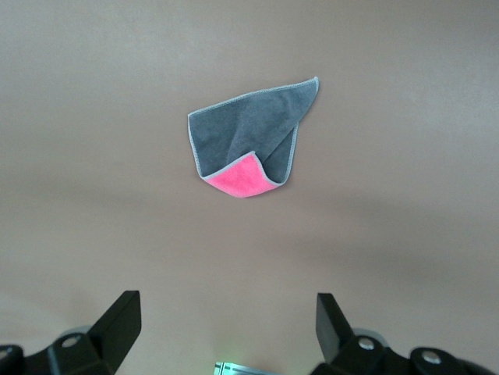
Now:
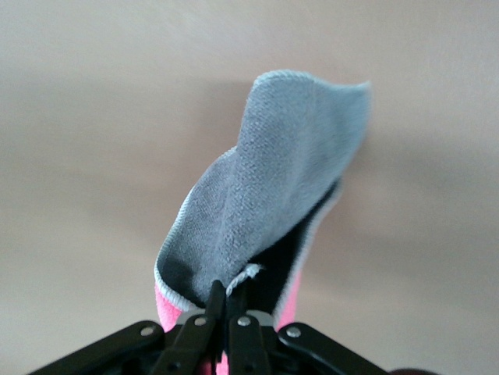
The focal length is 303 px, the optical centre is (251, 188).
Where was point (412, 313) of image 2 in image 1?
[301, 216]
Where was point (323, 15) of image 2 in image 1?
[243, 55]
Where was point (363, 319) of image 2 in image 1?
[275, 221]
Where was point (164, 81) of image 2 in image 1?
[165, 84]
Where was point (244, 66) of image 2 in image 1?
[206, 78]
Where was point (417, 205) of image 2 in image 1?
[295, 150]
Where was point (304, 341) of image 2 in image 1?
on the gripper
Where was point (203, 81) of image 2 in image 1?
[185, 85]
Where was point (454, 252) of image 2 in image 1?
[317, 176]
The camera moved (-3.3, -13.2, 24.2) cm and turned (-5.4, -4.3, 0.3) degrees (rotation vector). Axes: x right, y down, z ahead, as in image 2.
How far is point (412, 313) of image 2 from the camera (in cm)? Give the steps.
Match in image 1: (301, 216)
Lens distortion: small
Without the rotation = (301, 216) rotated by (5.4, 4.3, -0.3) degrees = (325, 187)
Disparity in y = 187 − 313 = -126 px
Pixels from centre = 187 − 188 = -1 px
Depth = (focal length × move down − pixels from centre × move ahead) / disparity = (303 × (-13.2) − (-1) × 24.2) / (-126) = (-3999.6 − (-24.2)) / (-126) = -3975.4 / (-126) = 31.6 cm
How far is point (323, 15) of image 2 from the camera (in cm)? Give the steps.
Match in image 1: (243, 55)
Lens distortion: small
Without the rotation = (243, 55) rotated by (5.4, 4.3, -0.3) degrees = (265, 19)
Disparity in x = 265 − 323 = -58 px
Pixels from centre = 265 − 251 = 14 px
Depth = (focal length × move right − pixels from centre × move ahead) / disparity = (303 × (-3.3) − 14 × 24.2) / (-58) = (-999.9 − 338.8) / (-58) = -1338.7 / (-58) = 23.1 cm
